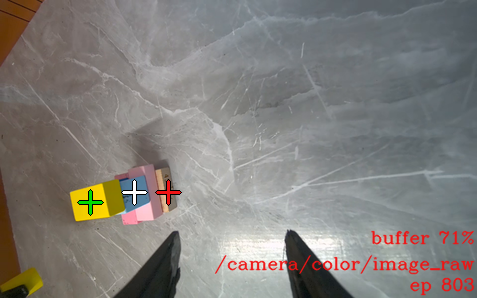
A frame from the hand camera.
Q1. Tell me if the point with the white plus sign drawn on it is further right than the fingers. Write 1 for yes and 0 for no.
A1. 0

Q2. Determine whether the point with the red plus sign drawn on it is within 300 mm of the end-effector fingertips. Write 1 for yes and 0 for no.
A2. 1

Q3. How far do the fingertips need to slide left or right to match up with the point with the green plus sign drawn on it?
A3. left by 135 mm

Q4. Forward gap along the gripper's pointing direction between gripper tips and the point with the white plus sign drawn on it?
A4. 76 mm

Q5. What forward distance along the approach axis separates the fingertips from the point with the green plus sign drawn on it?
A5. 59 mm

